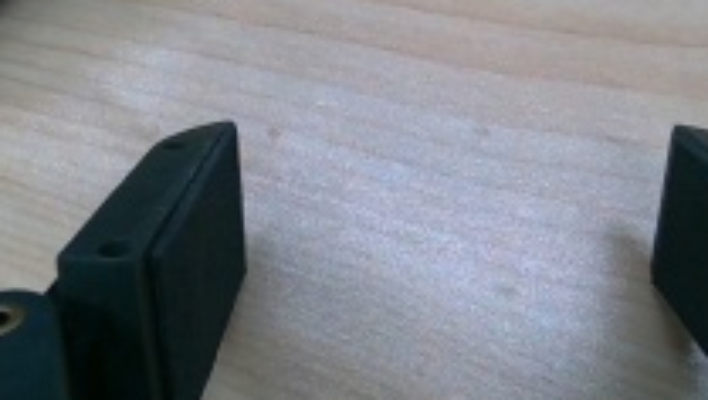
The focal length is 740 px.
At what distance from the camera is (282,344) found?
102 mm

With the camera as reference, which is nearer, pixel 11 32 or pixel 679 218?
pixel 679 218

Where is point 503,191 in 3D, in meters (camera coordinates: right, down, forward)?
(0.023, -0.001, 0.111)

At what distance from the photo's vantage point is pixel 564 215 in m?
0.109

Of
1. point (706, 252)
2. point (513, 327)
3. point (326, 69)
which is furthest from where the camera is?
point (326, 69)

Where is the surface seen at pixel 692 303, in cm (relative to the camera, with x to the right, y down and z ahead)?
(3.9, 1.2, 8.3)

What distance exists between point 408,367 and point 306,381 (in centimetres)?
1.4

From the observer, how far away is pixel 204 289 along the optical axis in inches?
3.10

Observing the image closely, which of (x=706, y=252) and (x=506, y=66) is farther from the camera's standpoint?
(x=506, y=66)

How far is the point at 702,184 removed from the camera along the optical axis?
0.263 ft

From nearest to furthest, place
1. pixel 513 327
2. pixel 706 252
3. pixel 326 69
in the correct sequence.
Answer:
pixel 706 252
pixel 513 327
pixel 326 69

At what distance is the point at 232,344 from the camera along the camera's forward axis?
0.103 m

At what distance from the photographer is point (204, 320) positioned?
0.079 meters

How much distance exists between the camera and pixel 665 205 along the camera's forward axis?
88 millimetres

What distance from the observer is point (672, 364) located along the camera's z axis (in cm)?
9.9

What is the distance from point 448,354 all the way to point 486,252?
0.052 ft

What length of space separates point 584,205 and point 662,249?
1.6 centimetres

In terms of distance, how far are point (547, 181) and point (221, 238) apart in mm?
52

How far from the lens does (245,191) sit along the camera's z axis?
11.3 centimetres

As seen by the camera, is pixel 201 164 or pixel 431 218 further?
pixel 431 218

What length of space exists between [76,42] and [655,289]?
0.101 m

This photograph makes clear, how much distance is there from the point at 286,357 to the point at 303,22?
0.058m

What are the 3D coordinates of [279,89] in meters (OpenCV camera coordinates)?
(-0.012, -0.018, 0.120)
